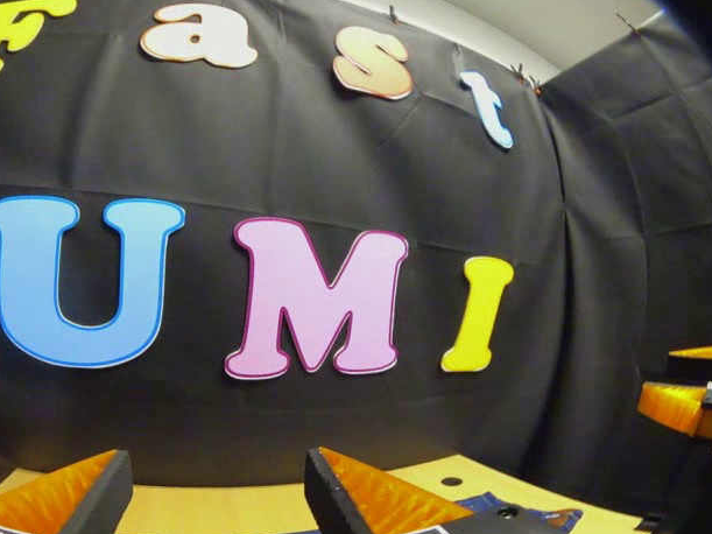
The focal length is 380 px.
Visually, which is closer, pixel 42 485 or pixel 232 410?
pixel 42 485

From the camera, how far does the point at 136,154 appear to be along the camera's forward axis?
0.524m

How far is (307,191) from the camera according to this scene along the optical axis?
67.4 centimetres

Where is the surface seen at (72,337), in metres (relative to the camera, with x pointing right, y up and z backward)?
(-0.452, -0.132, -0.478)

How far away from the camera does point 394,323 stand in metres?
0.768

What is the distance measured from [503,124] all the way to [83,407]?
1373mm

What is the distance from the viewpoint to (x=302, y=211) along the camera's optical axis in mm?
671

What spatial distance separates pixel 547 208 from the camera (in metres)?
1.069

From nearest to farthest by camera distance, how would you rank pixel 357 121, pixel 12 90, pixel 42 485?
pixel 42 485 → pixel 12 90 → pixel 357 121

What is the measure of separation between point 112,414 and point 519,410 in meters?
1.105

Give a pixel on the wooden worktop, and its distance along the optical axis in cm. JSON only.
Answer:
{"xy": [221, 512], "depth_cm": 57.1}

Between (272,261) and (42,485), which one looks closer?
(42,485)

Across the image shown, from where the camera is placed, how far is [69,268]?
1.569ft

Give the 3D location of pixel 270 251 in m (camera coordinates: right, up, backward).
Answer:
(-0.144, 0.031, -0.633)

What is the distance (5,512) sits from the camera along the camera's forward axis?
0.045 m

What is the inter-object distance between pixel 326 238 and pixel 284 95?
0.326 m

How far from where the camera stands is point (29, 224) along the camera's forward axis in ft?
1.421

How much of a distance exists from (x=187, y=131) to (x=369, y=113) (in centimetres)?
38.5
